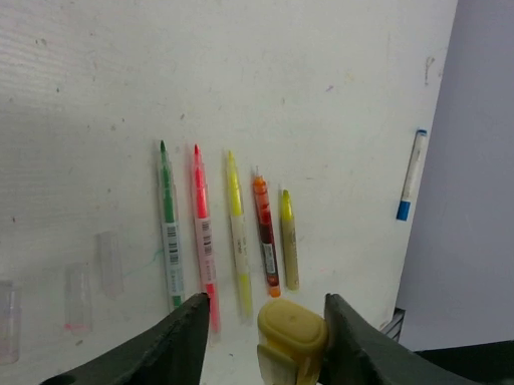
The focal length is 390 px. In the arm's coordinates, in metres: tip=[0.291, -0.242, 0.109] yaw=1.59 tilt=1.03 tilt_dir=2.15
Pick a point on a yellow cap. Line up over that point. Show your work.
Yellow cap: at (292, 339)
Where the gripper would land: (271, 301)
Gap right in the image: about -0.012 m, ignoring height (the point only appears right of the landing spot because of the viewpoint)
Gap up in the image: about -0.003 m
Image right, in the arm's axes = (cos(yaw), sin(yaw)) = (cos(1.59), sin(1.59)) = (-0.019, 1.000)
Image up, in the arm's axes = (-sin(yaw), cos(yaw)) = (-1.000, -0.019)
Move = gap right * image right + gap up * image up = -0.012 * (-0.019, 1.000) + (-0.003) * (-1.000, -0.019) = (0.003, -0.012) m
Target = tip + move = (0.291, -0.242) + (0.003, -0.012) = (0.294, -0.254) m
Length of the move = sqrt(0.003^2 + (-0.012)^2) = 0.012 m
Lined up already (within 0.02 m)? 0.012 < 0.02, so yes
